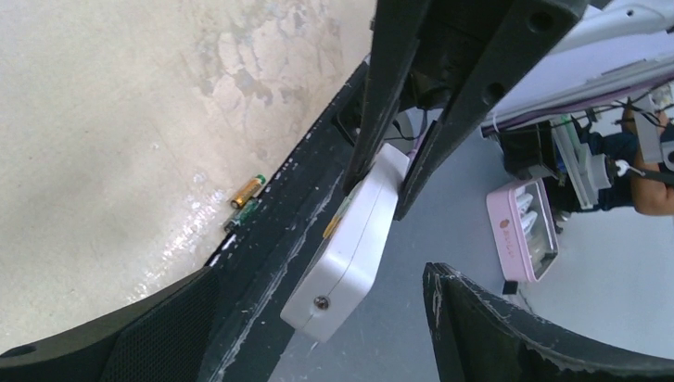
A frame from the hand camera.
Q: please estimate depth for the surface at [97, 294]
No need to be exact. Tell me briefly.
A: Roughly 28 centimeters from the viewpoint.
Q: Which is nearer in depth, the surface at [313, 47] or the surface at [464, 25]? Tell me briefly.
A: I'd say the surface at [464, 25].
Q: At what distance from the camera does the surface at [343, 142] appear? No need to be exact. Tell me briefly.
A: Looks like 50 centimeters.
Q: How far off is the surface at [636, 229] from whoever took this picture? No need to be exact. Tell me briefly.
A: It's 234 centimeters away.
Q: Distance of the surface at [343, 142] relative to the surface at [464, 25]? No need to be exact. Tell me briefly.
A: That's roughly 36 centimeters.
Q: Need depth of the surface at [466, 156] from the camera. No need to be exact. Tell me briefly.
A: Roughly 75 centimeters.
